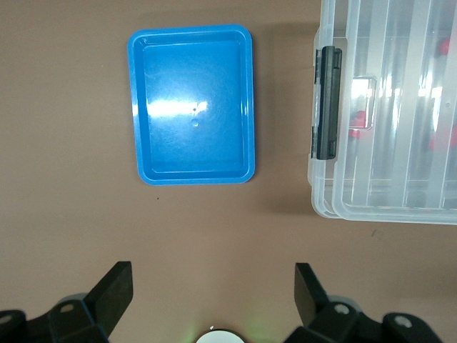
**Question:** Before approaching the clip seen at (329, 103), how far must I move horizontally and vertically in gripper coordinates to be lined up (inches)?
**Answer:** right: 6.6 inches / up: 6.0 inches

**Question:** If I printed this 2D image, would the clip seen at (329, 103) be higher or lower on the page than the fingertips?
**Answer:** higher

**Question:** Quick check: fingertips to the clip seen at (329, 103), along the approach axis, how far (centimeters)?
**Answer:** 29.3 centimeters

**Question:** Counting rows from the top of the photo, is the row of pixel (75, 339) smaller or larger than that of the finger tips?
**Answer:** larger

